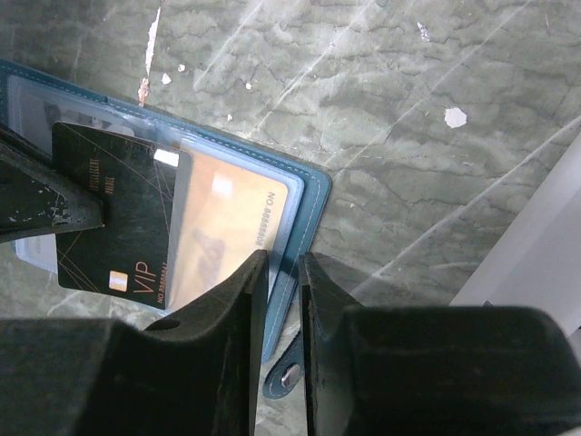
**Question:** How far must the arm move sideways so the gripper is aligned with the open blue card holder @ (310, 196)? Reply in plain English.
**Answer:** 0.8 cm to the right or so.

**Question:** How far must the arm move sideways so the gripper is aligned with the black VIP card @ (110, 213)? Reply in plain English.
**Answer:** 8.0 cm to the left or so.

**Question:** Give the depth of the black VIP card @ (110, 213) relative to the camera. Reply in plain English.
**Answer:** Approximately 15.7 cm.

